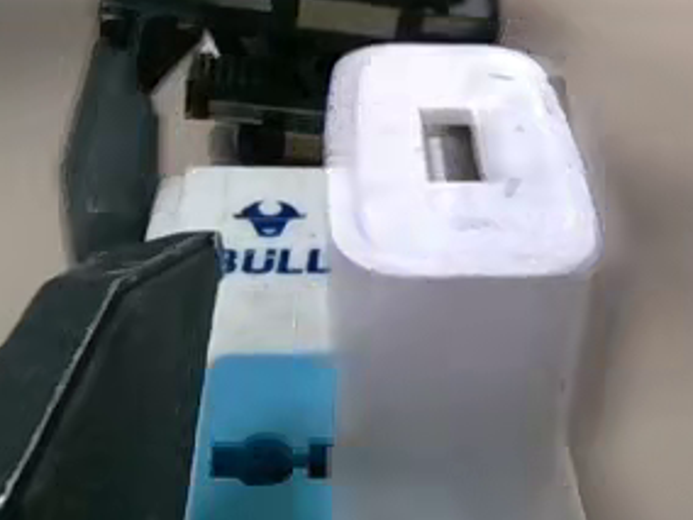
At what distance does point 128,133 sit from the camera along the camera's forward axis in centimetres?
17.2

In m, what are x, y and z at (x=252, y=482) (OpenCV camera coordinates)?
(-0.011, 0.027, 0.123)

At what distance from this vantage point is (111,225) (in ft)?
0.533

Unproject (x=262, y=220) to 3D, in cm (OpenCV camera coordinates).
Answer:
(-1.3, -0.6, 15.0)

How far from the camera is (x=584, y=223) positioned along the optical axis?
95mm

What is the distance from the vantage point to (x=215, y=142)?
209 millimetres

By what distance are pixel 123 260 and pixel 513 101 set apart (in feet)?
0.161

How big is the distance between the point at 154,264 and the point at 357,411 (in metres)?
0.024

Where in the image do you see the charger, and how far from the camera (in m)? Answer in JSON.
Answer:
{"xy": [455, 323], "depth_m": 0.094}

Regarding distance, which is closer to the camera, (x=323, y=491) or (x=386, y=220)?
(x=386, y=220)

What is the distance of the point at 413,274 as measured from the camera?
0.087 m

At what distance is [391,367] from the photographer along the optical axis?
0.095 m

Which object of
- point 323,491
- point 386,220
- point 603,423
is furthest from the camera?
point 603,423

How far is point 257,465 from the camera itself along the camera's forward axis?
0.124 meters

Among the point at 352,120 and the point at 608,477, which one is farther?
the point at 608,477

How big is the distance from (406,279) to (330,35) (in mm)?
104

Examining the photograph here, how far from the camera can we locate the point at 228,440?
12.5cm

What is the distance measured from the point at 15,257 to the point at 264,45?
66mm
